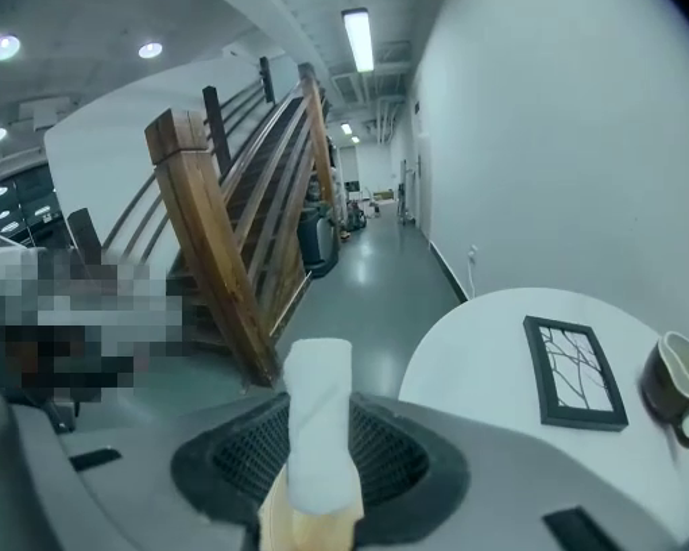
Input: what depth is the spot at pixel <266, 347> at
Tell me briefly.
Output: Maybe 93.4 cm.
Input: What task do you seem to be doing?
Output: You seem to be holding or carrying a white cylindrical object, perhaps to place it somewhere.
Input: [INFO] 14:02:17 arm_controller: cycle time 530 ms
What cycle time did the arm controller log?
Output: 530 ms
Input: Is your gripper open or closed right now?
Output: It looks closed around something, with the dark mesh-like fingers on either side of it.
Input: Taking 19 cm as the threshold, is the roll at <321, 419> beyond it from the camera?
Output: No
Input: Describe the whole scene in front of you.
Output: You are looking down a long indoor hallway with white walls, a shiny grey floor and ceiling lights. A wooden staircase with a thick post is on the left, and a round white table with a framed picture and a dark cup-like container is on the right. A pale cylindrical object is at your gripper in the foreground.
